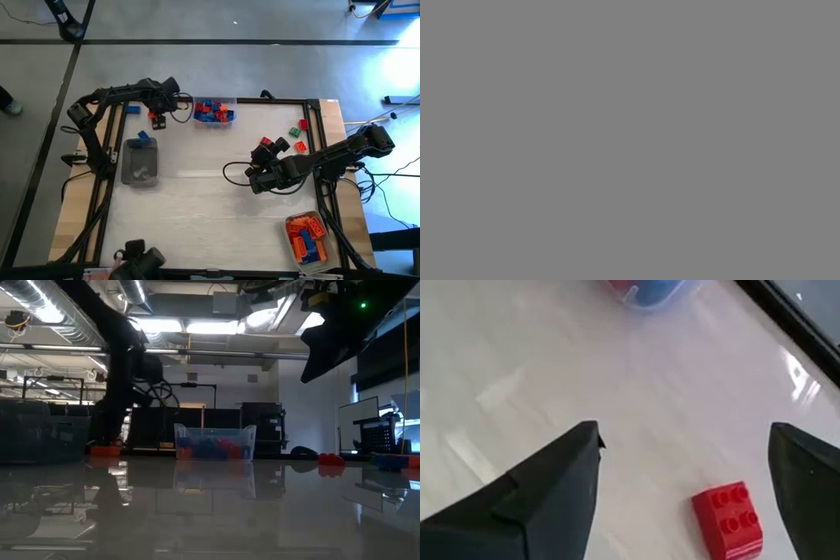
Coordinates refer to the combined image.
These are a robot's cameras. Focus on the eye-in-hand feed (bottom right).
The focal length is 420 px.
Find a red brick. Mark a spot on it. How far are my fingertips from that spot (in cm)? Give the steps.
Where the fingertips would meet: at (687, 440), depth ≈ 10.9 cm
Red brick: at (729, 523), depth ≈ 26.0 cm
Forward = object depth − fingertip depth = 26.0 − 10.9 = 15.1 cm
Right of the fingertips ≈ 4.0 cm
Down from the fingertips ≈ 7.7 cm
Distance = √(forward² + right² + down²) = √(15.1² + 4.0² + 7.7²) = 17.4 cm
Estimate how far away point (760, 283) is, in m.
0.413
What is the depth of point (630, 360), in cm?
31.5
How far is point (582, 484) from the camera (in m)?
0.084
